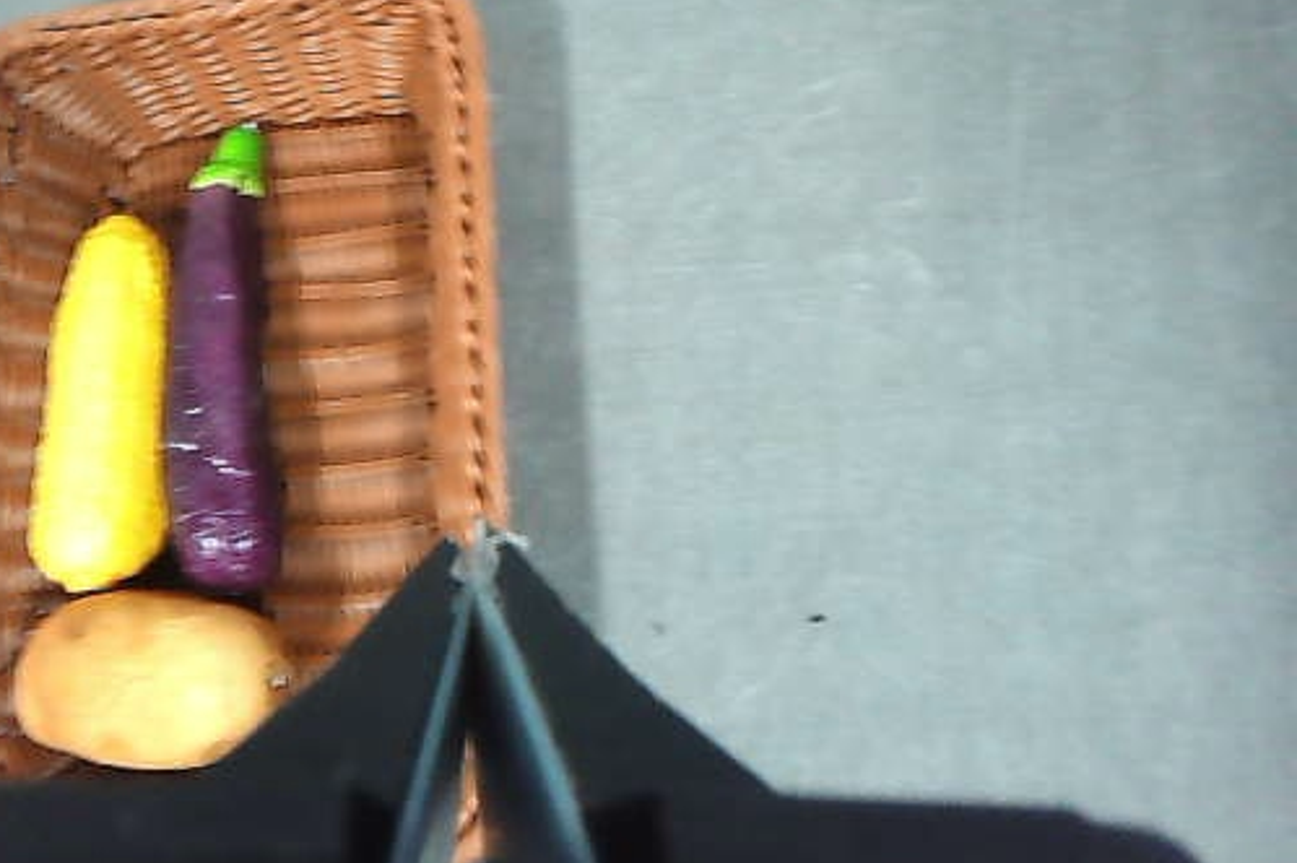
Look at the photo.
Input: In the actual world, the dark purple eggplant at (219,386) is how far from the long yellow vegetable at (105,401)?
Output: 4.0 cm.
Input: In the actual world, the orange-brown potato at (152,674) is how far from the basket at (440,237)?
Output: 16.9 cm.
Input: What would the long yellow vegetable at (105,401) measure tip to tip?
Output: 12.5 cm.
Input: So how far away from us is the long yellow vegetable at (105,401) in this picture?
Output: 39.8 cm.
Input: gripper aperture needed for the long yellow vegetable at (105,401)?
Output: 4.1 cm.
